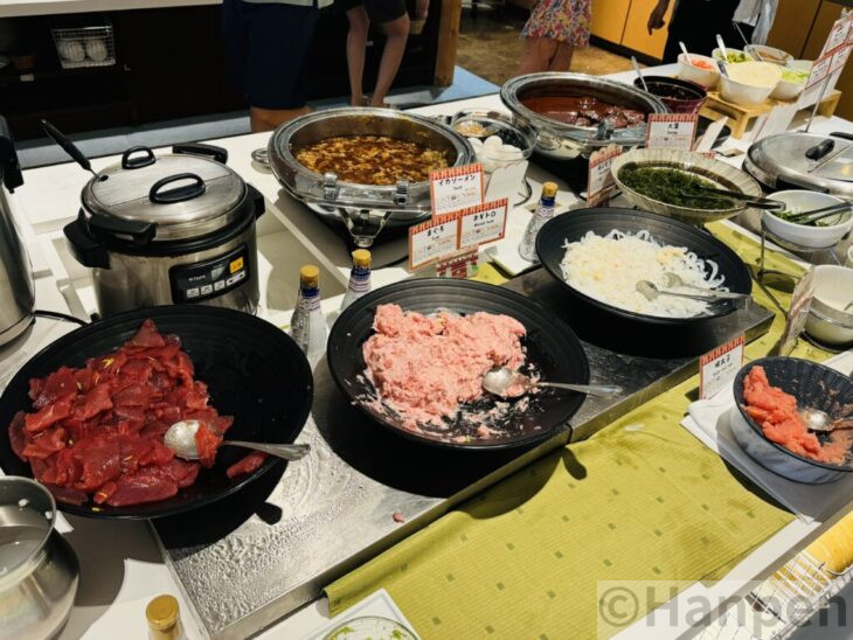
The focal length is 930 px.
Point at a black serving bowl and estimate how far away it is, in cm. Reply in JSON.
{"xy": [464, 301], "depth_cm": 158.8}
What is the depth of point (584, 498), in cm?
144.8
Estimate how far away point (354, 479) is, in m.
1.370
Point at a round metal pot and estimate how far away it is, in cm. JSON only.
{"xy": [352, 192], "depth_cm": 164.1}
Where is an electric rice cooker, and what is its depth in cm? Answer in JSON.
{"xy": [170, 231], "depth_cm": 138.4}
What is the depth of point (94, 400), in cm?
128.2
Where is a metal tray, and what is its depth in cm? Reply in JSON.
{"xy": [373, 484], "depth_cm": 137.0}
